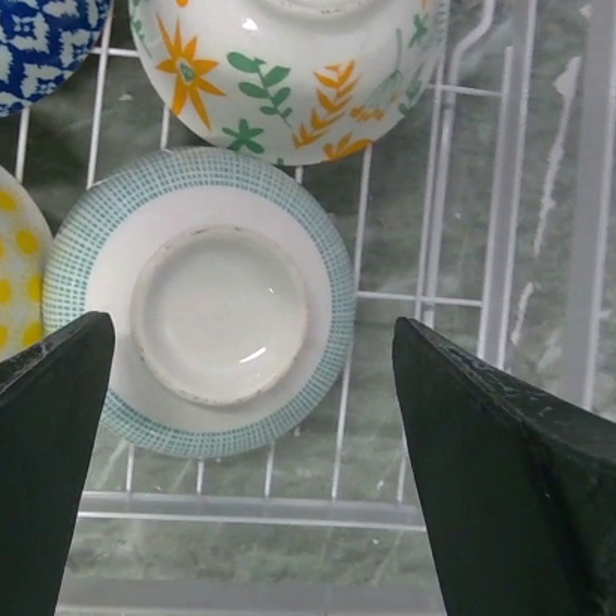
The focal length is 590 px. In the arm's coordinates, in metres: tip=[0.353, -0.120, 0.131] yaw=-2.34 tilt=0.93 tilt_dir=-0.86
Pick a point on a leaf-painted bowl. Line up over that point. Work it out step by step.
Leaf-painted bowl: at (283, 14)
Spot straight below the gripper: (256, 331)
Gap right in the picture ~ 0.008 m
Gap up in the picture ~ 0.093 m
Picture right, in the arm's axes = (cos(yaw), sin(yaw)) = (cos(-2.34), sin(-2.34)) = (-0.696, -0.718)
Picture up, in the arm's axes = (-sin(yaw), cos(yaw)) = (0.718, -0.696)
Move = gap right * picture right + gap up * picture up = 0.008 * (-0.696, -0.718) + 0.093 * (0.718, -0.696) = (0.061, -0.070) m
Target = tip + move = (0.353, -0.120) + (0.061, -0.070) = (0.414, -0.190) m
Distance to move = sqrt(0.061**2 + (-0.070)**2) = 0.093 m
Lined up to begin with (within 0.02 m)? 0.093 >= 0.02, so no
